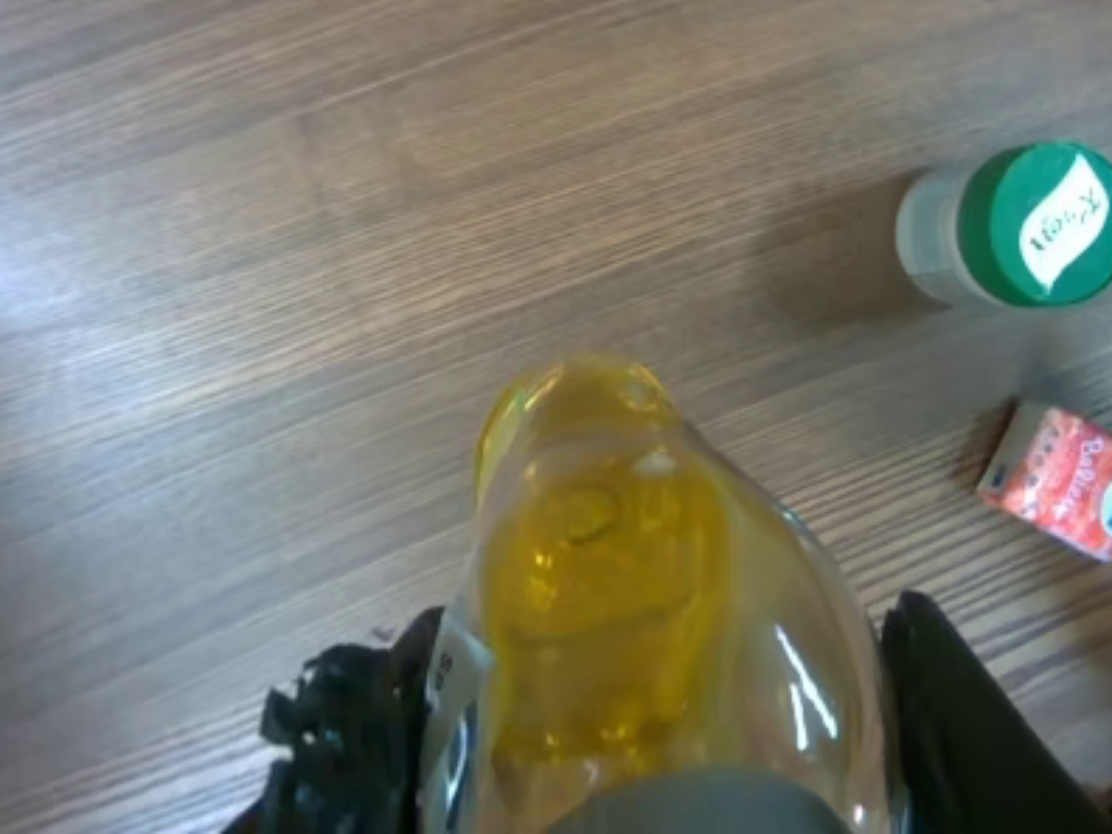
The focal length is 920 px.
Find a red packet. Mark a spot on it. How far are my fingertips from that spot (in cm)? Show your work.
Where the fingertips would meet: at (676, 653), depth ≈ 9.5 cm
Red packet: at (1071, 481), depth ≈ 42.4 cm
Ahead = object depth − fingertip depth = 42.4 − 9.5 = 32.9 cm
Right of the fingertips ≈ 18.1 cm
Down from the fingertips ≈ 3.7 cm
Distance = √(ahead² + right² + down²) = √(32.9² + 18.1² + 3.7²) = 37.7 cm
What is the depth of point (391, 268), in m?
0.383
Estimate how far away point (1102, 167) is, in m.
0.359
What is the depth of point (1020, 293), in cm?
35.6
